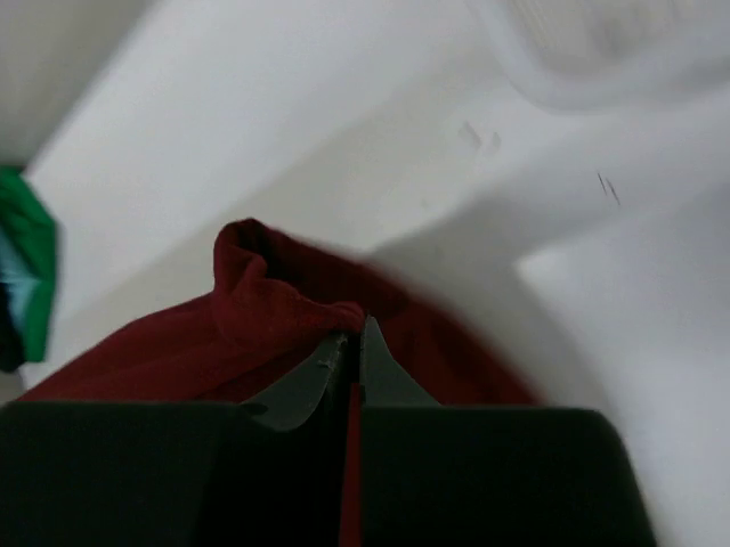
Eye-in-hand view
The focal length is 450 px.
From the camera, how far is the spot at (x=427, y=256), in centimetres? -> 33.5 cm
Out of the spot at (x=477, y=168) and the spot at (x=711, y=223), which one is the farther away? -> the spot at (x=477, y=168)
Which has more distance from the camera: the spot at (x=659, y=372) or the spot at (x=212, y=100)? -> the spot at (x=212, y=100)
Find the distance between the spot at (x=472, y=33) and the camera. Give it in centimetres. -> 29.9 cm
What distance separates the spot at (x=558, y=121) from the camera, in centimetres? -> 27.9 cm
